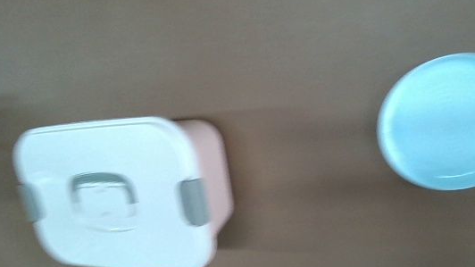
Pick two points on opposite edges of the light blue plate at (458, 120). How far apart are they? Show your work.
Physical size ≈ 18.1 cm
Edges: (458, 54), (458, 188)
Size in the image = 188 − 54 = 134 px
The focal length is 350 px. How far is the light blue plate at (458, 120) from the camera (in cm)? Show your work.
Depth = focal length × physical size / size in the image = 350 × 18.1 / 134 = 47.3 cm
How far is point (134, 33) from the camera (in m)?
0.585
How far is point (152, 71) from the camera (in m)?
0.597
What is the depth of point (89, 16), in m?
0.603
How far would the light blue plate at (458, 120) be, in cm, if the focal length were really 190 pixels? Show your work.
Depth = focal length × physical size / size in the image = 190 × 18.1 / 134 = 25.7 cm
